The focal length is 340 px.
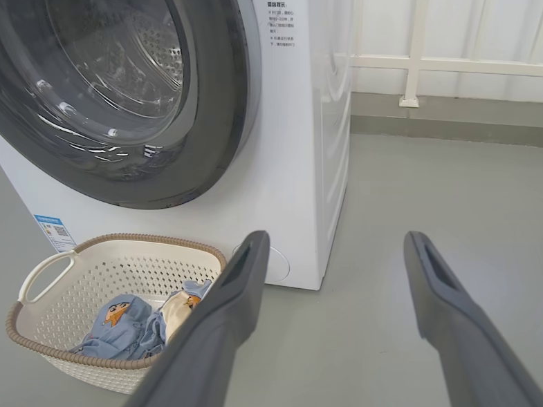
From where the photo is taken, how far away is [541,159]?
944 mm

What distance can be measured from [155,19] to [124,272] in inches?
17.48

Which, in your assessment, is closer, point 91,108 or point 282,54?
point 282,54

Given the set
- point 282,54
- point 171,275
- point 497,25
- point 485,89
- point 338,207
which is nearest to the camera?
point 282,54

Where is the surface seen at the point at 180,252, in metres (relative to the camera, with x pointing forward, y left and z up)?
(0.631, 0.155, -0.084)

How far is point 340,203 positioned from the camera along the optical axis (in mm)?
804

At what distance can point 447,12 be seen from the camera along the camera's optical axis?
39.44 inches

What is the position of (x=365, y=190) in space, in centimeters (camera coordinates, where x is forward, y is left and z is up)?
(91.0, -25.3, 3.5)

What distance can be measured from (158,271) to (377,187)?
0.57 m

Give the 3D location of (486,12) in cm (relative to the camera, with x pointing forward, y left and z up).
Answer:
(93.7, -65.7, 59.2)

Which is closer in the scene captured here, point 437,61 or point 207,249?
point 207,249

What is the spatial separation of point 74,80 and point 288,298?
1.658 ft

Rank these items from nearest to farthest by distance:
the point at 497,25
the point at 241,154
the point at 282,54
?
the point at 282,54 → the point at 241,154 → the point at 497,25

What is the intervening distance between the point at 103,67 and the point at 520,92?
1297mm

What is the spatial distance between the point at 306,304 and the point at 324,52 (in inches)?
17.06

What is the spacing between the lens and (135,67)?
51.3cm

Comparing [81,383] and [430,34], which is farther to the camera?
[430,34]

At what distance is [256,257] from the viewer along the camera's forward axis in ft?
0.31

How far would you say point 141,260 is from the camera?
66.4cm

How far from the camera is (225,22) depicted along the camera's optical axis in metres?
0.34

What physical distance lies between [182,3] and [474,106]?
1.14m

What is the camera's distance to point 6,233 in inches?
36.28

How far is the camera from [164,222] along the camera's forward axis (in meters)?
0.63
